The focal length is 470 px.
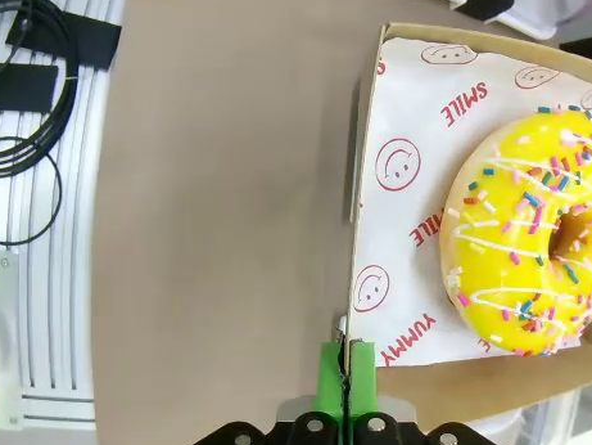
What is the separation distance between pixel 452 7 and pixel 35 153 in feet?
1.81

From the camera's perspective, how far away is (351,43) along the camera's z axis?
0.49 meters

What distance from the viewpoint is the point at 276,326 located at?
0.47 m

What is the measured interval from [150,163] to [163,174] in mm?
16

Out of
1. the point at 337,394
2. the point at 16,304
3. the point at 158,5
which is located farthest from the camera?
the point at 16,304

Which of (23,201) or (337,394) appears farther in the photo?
(23,201)

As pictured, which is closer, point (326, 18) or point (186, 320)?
point (186, 320)

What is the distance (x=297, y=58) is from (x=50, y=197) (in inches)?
13.37

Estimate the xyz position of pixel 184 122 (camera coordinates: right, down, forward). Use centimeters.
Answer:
(-10.9, -9.6, 43.4)

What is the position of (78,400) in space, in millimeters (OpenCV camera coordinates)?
(-293, 230, 538)

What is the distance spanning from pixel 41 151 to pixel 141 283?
235mm

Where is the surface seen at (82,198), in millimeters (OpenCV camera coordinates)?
(-265, -31, 535)

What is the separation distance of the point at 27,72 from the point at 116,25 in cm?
12.8

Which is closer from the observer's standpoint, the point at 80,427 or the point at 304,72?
the point at 304,72

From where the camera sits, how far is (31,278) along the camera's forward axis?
520 mm

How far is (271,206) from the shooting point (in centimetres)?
46.7

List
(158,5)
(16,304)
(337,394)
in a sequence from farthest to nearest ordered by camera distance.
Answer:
1. (16,304)
2. (158,5)
3. (337,394)

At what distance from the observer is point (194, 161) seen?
44.0 centimetres

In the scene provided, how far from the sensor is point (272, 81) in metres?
0.46

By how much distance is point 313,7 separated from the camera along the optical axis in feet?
1.54

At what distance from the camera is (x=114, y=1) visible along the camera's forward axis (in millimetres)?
529

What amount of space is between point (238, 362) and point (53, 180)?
12.46 inches

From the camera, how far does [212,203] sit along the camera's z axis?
44.8 cm
